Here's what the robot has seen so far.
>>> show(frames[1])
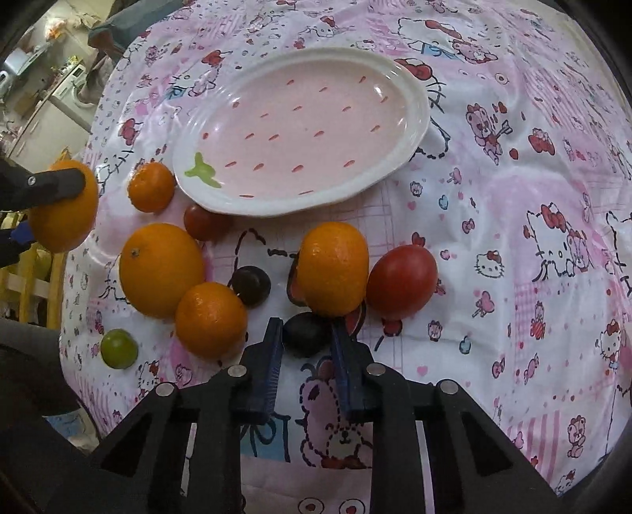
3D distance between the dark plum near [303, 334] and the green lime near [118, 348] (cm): 14.0
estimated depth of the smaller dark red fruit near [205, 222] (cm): 14.8
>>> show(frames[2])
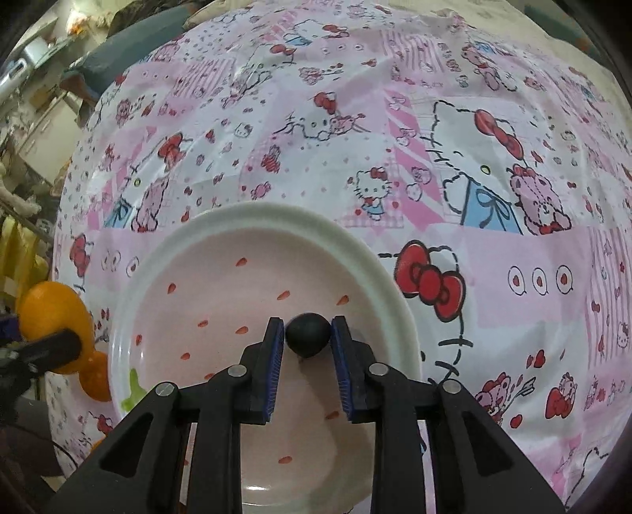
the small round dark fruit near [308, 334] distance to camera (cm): 11.4
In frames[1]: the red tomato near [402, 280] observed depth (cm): 10.3
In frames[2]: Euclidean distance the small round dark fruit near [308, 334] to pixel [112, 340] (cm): 14.9
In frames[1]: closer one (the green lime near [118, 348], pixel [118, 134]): green lime near [118, 348]
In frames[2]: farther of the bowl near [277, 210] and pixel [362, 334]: bowl near [277, 210]
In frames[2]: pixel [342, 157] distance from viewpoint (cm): 16.6
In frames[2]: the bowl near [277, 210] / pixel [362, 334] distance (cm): 8.6
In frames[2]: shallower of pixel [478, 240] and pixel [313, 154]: pixel [478, 240]
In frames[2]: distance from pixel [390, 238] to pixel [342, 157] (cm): 7.3
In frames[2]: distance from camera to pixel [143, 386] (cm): 13.1
